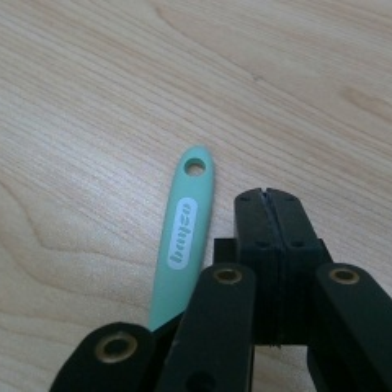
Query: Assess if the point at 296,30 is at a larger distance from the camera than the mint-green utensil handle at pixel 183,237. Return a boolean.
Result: True
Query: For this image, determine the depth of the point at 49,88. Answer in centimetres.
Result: About 15.1 cm.
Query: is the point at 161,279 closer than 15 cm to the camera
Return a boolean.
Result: True
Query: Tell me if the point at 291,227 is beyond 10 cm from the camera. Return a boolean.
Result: False
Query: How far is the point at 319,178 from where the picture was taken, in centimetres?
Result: About 12.8 cm.
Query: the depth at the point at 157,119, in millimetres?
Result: About 142 mm.
